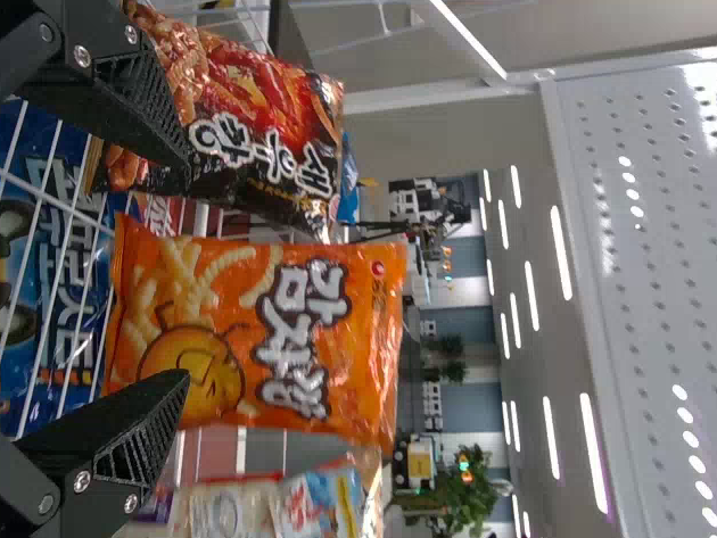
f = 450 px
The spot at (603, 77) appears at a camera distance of 41.0 centimetres.
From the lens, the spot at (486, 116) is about 205.0 centimetres away.
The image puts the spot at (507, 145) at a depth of 224.6 centimetres.
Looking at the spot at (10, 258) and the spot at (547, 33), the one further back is the spot at (547, 33).
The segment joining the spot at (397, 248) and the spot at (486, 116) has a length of 188.8 centimetres.
